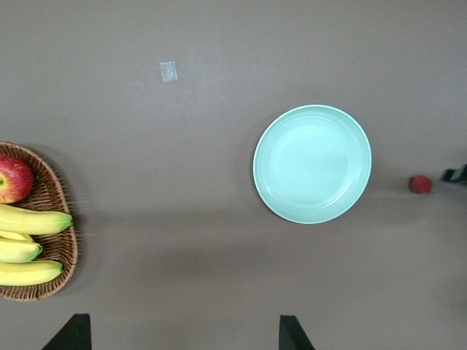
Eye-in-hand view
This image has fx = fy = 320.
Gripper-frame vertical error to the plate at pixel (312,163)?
Up 9.3 cm.
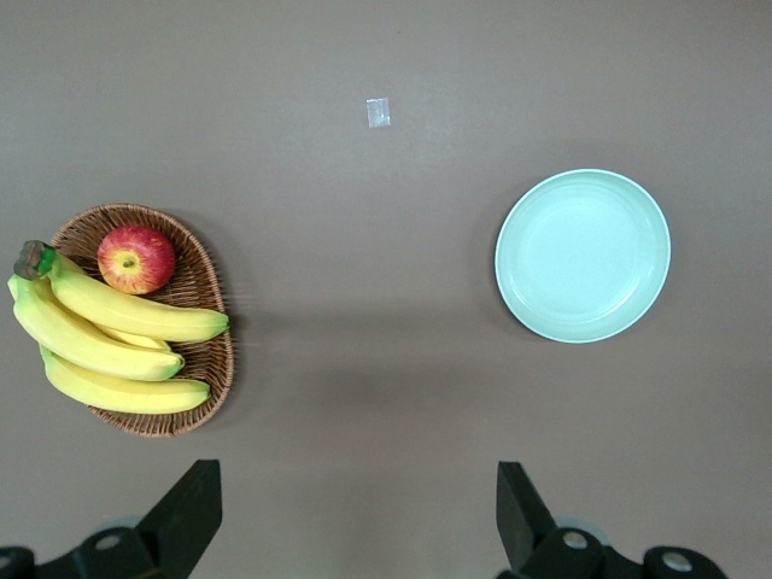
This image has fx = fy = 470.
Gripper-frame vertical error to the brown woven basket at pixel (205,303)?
Up 1.9 cm.
